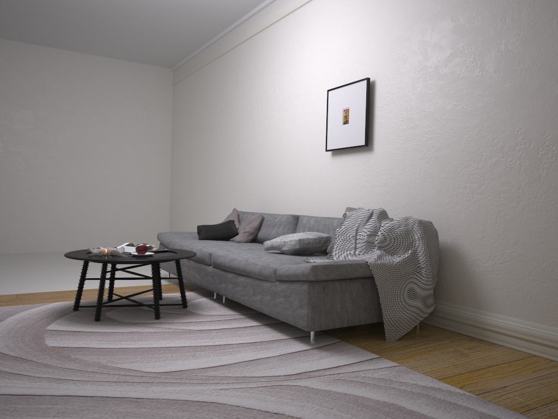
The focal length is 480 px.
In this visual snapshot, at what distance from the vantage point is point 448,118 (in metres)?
3.40

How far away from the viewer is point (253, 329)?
3.17 metres

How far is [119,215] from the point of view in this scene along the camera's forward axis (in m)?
8.18

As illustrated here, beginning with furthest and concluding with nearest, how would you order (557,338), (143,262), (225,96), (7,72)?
(7,72)
(225,96)
(143,262)
(557,338)

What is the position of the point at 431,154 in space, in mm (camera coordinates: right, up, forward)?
(970, 407, 3522)

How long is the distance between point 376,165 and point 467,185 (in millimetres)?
938

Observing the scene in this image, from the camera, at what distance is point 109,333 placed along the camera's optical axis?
300 cm

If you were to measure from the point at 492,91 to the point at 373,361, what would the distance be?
1855 mm

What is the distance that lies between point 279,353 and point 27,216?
6.32 meters

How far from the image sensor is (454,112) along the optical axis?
3.35 metres

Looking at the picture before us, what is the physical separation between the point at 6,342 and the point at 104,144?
5.81 metres

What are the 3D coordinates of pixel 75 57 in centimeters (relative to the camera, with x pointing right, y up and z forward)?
(-359, 245, 777)

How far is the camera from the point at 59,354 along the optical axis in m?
2.55

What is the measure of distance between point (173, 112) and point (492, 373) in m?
7.38

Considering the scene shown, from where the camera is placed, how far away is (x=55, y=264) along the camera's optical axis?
20.5ft

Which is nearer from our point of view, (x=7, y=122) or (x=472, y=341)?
(x=472, y=341)

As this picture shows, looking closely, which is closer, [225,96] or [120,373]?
[120,373]

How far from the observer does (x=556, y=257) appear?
107 inches

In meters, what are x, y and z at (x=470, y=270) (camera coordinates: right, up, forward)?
(1.15, -0.40, 3.22)

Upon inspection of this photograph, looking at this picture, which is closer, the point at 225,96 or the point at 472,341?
the point at 472,341

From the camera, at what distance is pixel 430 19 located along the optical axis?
3551mm

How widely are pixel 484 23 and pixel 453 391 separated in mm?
2323

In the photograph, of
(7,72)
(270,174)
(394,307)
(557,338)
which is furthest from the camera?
(7,72)
